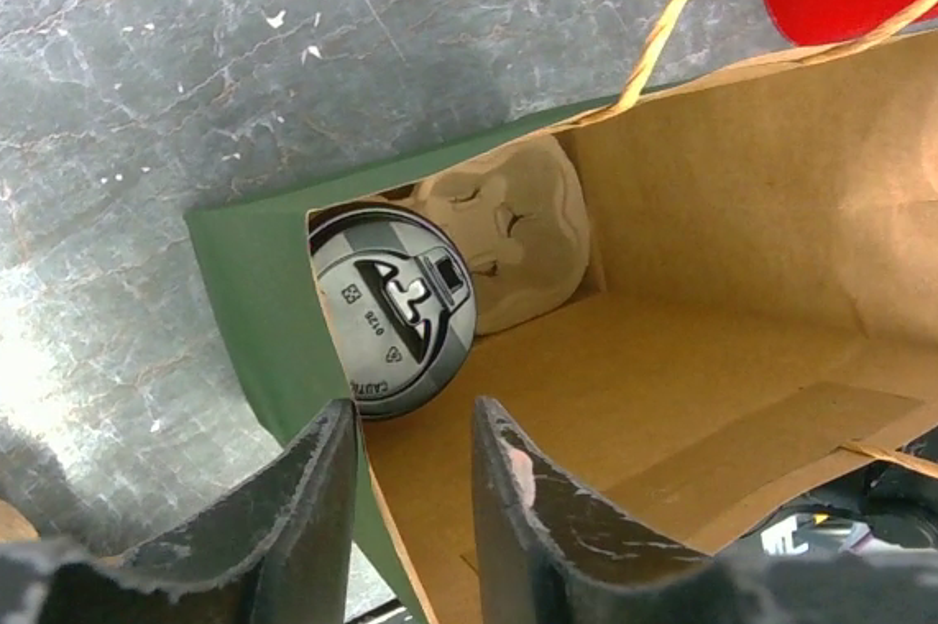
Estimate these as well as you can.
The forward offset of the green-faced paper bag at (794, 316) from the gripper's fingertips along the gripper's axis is 110 mm.
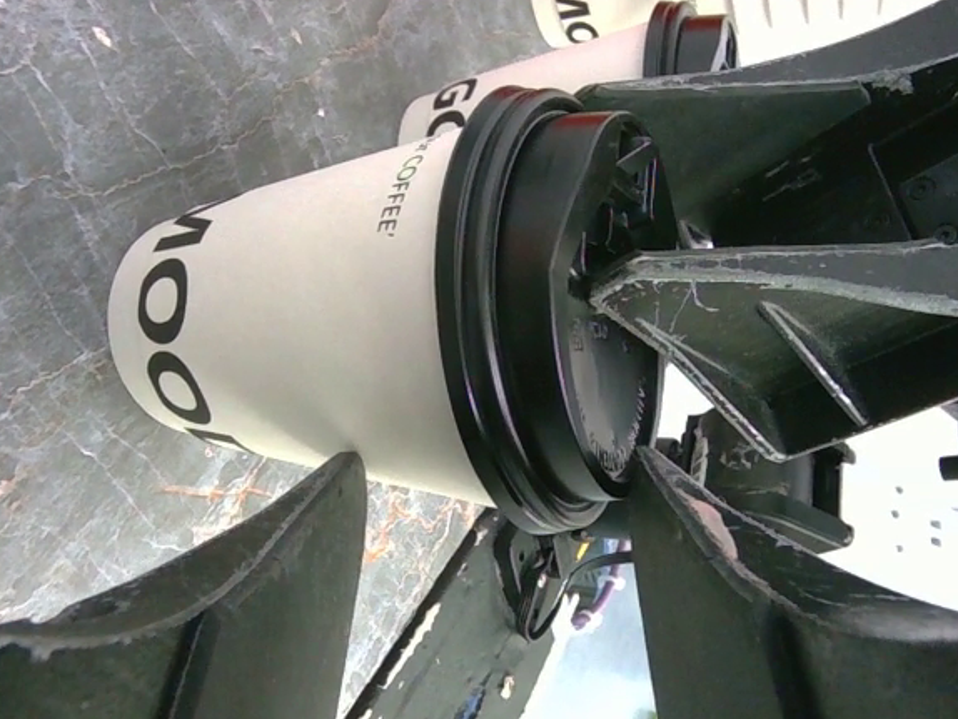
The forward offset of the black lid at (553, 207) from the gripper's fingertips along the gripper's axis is 14 mm.
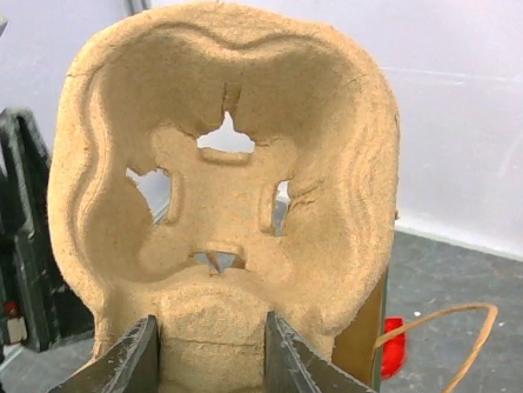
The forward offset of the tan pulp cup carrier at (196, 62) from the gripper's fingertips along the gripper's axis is 72 mm.
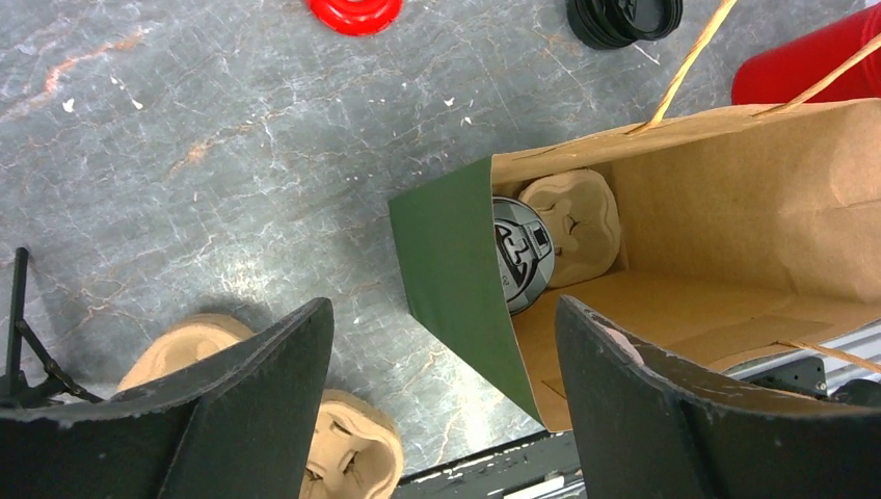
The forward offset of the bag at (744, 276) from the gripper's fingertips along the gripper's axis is 102 mm.
